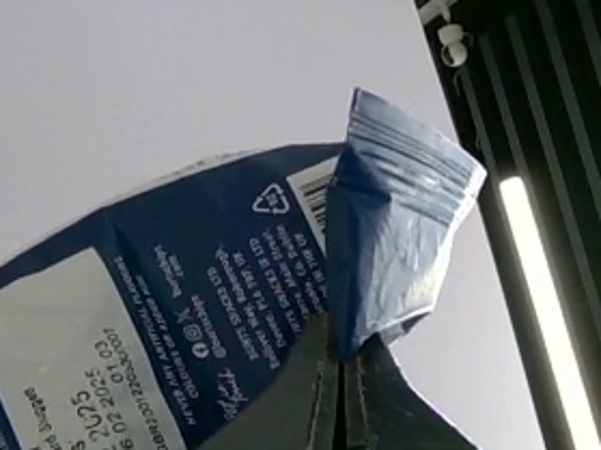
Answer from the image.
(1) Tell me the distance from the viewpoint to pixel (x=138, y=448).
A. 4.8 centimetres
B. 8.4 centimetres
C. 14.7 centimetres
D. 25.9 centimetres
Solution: C
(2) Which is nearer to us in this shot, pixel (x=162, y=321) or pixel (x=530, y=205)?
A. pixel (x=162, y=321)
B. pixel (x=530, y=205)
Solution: A
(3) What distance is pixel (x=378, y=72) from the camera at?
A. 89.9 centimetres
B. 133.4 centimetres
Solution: A
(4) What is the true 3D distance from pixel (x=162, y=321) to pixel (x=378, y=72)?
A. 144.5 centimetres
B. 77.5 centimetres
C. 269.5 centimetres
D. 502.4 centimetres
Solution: B
